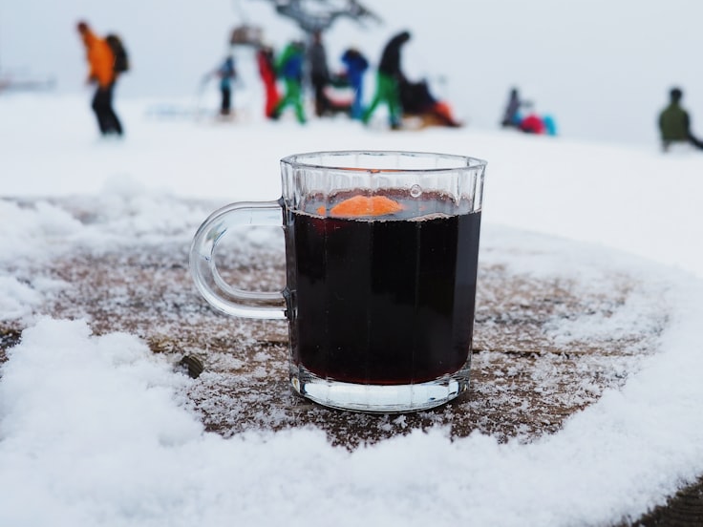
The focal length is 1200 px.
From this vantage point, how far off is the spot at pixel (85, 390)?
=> 0.444 m
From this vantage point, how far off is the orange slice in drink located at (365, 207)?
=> 0.446 m
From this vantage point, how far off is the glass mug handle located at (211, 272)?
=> 0.474 m
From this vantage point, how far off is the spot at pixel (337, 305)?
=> 0.447 m
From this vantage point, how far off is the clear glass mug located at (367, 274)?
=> 0.445 m
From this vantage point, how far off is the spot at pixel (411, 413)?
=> 0.439 m
